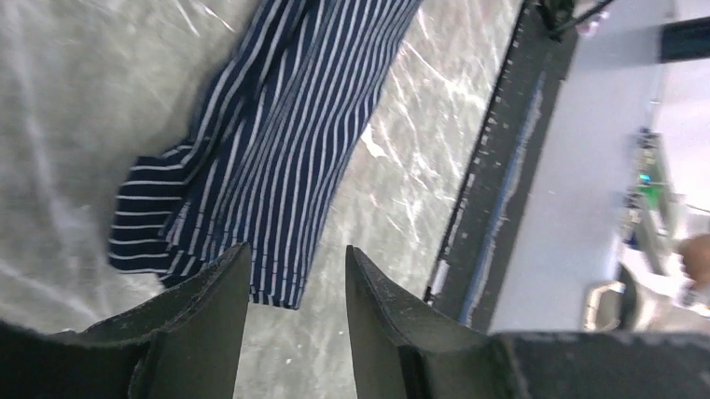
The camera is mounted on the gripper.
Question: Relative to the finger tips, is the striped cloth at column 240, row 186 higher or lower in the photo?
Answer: higher

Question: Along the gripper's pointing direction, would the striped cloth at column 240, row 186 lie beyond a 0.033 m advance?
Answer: yes

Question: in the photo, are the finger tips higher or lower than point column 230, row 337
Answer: higher

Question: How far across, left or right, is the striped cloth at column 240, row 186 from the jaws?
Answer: left 1.2 in

